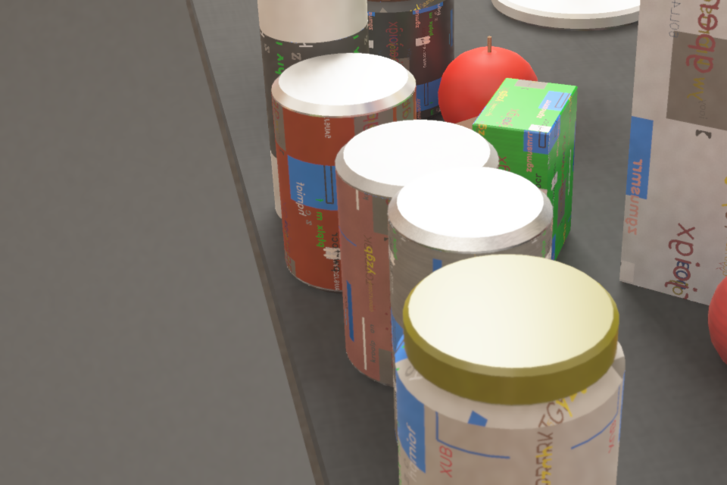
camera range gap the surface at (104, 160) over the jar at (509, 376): 2.33 m
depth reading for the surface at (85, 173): 2.67 m
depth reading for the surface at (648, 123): 0.62 m
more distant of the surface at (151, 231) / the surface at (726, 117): The surface at (151, 231)
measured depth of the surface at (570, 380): 0.40 m
